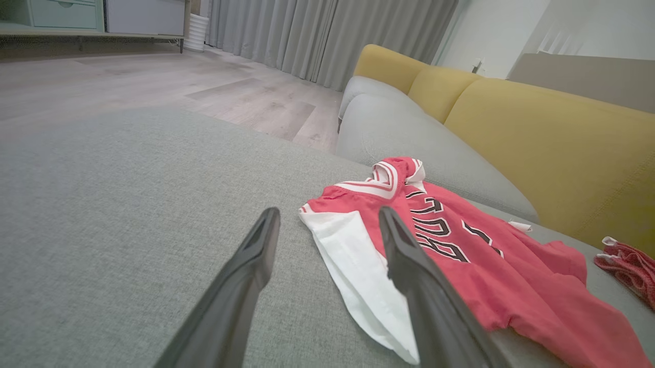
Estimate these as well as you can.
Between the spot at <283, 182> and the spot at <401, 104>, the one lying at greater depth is the spot at <401, 104>.
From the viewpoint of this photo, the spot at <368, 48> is 255cm away.
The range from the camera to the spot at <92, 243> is 17cm.
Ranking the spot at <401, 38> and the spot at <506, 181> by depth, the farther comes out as the spot at <401, 38>.
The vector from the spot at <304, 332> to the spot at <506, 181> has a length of 88cm.
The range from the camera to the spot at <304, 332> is 17cm.
